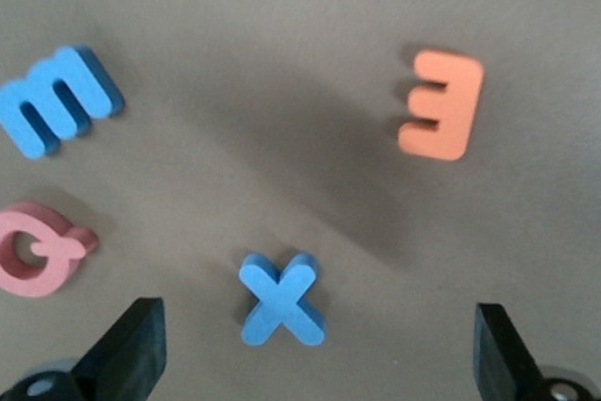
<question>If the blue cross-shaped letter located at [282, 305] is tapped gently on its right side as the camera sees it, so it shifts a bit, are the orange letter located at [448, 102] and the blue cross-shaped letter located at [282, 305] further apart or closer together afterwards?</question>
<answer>Further apart</answer>
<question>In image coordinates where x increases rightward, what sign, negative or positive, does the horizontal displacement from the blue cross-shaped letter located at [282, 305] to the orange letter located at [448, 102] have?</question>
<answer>Positive</answer>
